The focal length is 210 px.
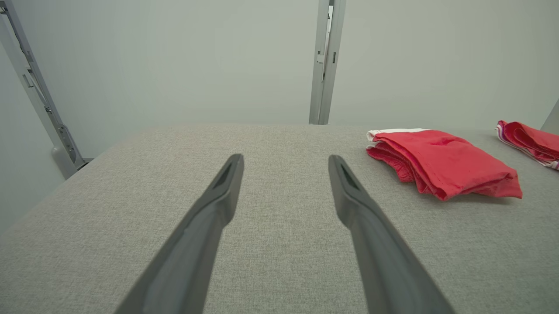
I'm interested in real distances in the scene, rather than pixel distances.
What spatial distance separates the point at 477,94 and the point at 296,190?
3.021 ft

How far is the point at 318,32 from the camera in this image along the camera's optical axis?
69.2 cm

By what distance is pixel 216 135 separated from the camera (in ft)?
1.474

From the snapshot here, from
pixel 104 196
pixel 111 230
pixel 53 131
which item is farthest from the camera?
pixel 53 131

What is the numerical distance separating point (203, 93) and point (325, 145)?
0.568 metres

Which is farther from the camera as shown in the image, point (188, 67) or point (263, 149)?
point (188, 67)

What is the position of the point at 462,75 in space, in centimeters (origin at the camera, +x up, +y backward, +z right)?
(27.0, -75.4, 66.8)

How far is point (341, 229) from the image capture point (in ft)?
0.807

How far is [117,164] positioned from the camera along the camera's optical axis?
36.8 centimetres

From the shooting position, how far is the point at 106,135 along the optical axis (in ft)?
2.875

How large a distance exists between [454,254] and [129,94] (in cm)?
99.9

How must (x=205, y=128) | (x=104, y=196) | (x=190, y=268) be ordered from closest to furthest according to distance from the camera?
(x=190, y=268) → (x=104, y=196) → (x=205, y=128)

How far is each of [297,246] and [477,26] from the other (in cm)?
93.8

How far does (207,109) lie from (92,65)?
1.399 feet

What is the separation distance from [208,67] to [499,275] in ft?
2.736

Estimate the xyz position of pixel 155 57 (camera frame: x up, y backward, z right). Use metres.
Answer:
(0.321, -0.727, -0.432)

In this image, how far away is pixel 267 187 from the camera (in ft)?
0.990

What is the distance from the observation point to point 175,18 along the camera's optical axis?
670 mm

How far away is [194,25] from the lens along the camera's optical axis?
680mm

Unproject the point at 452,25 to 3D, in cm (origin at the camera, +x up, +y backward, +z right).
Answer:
(41.1, -67.5, 56.8)

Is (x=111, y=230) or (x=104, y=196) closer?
(x=111, y=230)

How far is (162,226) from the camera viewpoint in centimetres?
24.8

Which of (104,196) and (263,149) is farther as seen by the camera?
(263,149)
